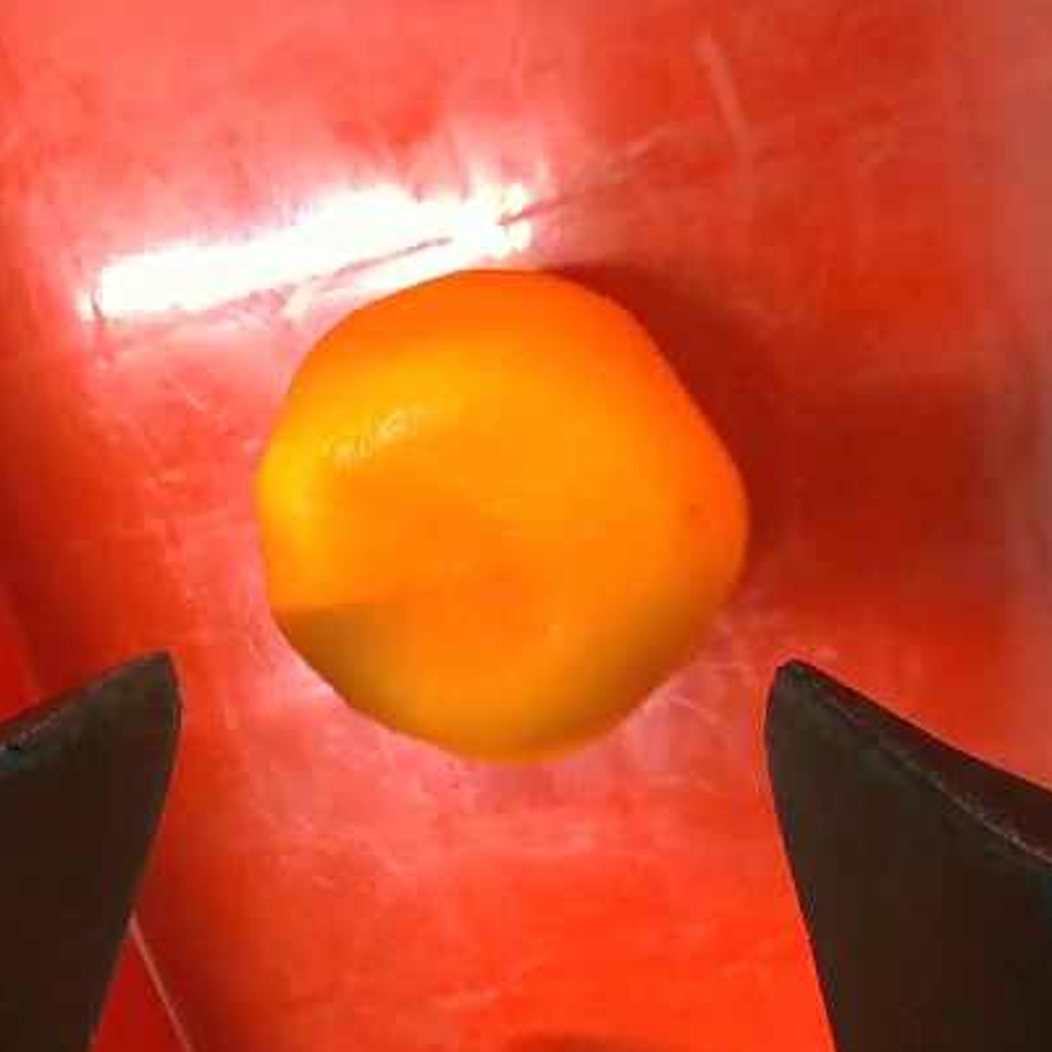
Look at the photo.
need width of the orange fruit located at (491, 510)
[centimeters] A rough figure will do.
7 cm

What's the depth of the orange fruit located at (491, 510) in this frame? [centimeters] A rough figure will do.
14 cm

